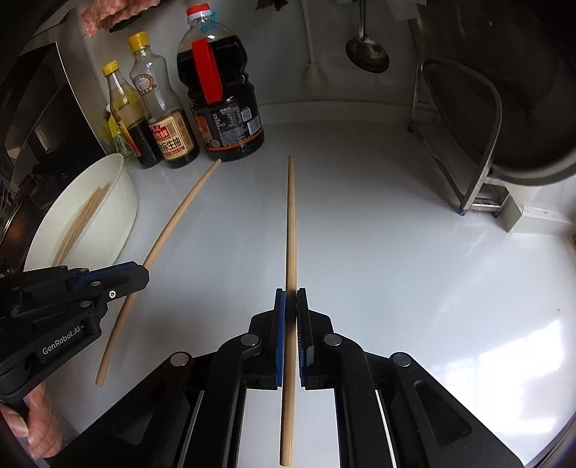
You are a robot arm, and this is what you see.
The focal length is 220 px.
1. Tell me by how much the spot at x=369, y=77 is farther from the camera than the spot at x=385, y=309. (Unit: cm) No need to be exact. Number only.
12
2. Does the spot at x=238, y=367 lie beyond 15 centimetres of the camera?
no
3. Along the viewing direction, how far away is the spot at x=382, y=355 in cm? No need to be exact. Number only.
15
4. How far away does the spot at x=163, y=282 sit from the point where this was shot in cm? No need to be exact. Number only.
21
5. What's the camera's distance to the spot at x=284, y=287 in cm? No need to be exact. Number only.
20
